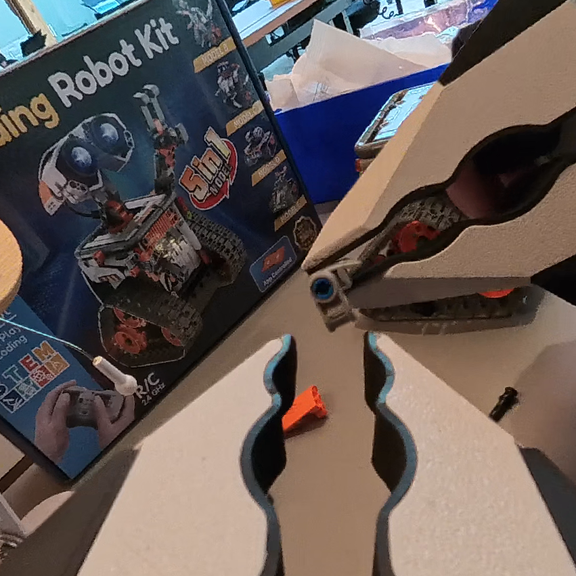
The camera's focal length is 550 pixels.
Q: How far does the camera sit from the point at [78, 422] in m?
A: 0.39 metres
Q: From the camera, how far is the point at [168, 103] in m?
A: 0.43 metres
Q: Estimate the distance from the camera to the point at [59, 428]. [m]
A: 0.38 metres
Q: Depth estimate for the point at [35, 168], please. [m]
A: 0.37 metres
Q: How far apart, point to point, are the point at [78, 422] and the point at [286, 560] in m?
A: 0.20 metres
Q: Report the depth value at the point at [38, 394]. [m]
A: 0.37 metres
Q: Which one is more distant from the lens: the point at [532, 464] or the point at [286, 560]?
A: the point at [286, 560]
